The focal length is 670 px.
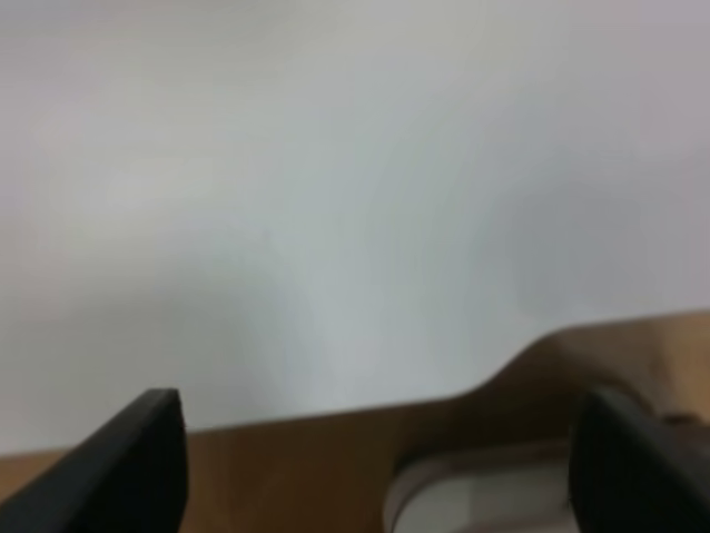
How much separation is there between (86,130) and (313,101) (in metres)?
0.102

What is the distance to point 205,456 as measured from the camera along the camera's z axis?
30.0cm

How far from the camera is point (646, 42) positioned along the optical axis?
32.0 cm

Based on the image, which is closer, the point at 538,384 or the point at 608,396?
the point at 608,396

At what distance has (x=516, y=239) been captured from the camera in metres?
0.305

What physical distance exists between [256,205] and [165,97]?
0.064 metres

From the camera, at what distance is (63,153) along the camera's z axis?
11.90 inches

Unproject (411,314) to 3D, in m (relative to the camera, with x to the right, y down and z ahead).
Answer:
(0.025, 0.021, 0.299)

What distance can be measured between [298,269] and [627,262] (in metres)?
0.148

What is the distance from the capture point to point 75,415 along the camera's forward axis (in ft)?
0.943

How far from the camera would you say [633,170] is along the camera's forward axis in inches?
12.27

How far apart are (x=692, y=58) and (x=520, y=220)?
0.377 feet

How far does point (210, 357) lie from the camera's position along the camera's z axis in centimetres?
29.2

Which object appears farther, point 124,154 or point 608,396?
point 124,154

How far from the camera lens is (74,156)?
0.992ft

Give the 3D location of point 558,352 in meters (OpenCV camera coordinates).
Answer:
(0.092, 0.039, 0.305)

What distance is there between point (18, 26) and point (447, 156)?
0.203m

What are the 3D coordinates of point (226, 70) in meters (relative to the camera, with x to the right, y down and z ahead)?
(-0.059, -0.089, 0.311)

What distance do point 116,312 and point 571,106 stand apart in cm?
22.5

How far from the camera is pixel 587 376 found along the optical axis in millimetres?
307
